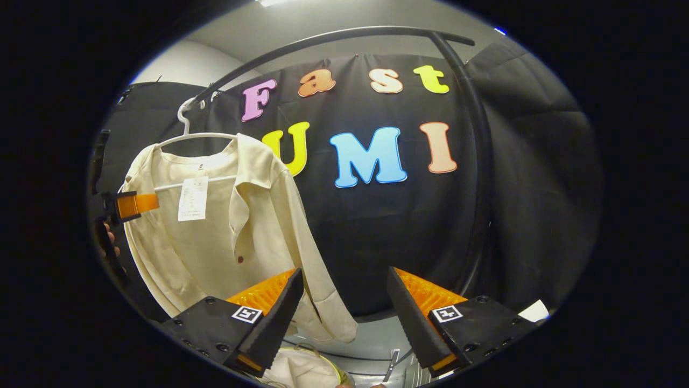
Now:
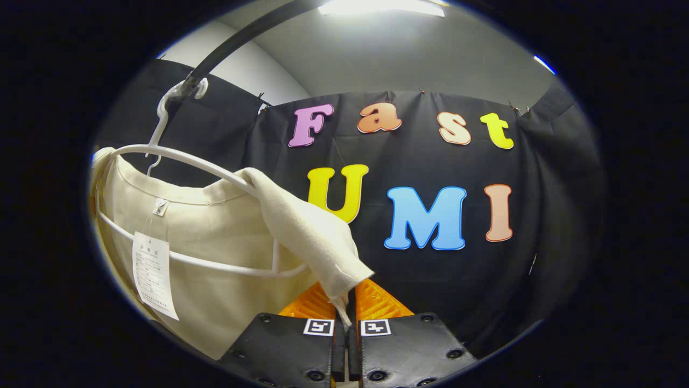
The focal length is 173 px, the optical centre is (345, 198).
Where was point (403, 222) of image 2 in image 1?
[347, 163]
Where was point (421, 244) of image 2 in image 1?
[366, 180]
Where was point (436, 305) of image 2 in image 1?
[398, 230]
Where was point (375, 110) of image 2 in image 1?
[313, 76]
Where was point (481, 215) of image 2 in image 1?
[421, 151]
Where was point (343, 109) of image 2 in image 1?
[285, 81]
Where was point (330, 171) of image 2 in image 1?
[279, 133]
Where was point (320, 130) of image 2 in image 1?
[267, 102]
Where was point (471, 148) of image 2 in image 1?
[404, 95]
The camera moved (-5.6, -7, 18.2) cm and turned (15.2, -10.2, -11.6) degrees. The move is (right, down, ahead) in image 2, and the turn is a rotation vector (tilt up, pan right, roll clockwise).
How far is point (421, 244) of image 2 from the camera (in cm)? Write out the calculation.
Same point in image 1: (366, 180)
Lens distortion: too large to triangulate
Depth ≈ 63.9 cm
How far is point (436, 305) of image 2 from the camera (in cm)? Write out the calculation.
Same point in image 1: (398, 230)
Lens distortion: too large to triangulate
Depth ≈ 56.6 cm
